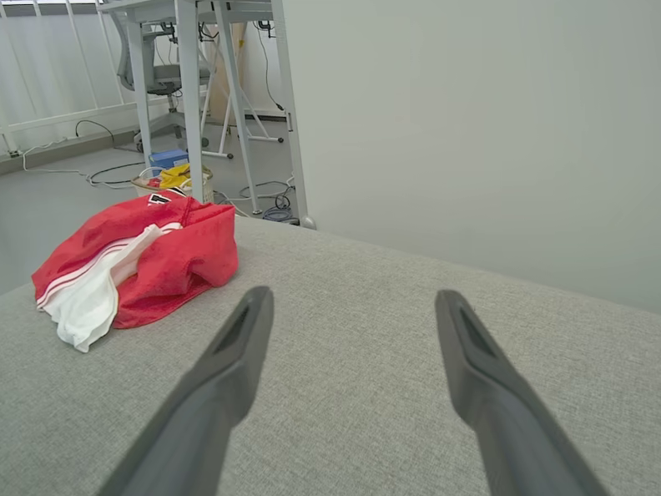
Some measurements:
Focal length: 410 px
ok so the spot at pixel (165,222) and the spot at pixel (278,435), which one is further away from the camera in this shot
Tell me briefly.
the spot at pixel (165,222)
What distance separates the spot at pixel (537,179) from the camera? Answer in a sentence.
I'd say 553 mm.
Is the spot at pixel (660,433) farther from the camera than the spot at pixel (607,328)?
No
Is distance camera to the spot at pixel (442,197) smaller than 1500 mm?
Yes
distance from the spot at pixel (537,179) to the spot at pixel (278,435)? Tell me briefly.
Approximately 487 mm.
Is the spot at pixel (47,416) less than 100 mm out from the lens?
No
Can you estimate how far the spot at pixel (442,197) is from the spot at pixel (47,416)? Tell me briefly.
Around 570 mm, point to point.
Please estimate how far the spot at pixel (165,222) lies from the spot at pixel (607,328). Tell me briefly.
Around 418 mm, point to point.
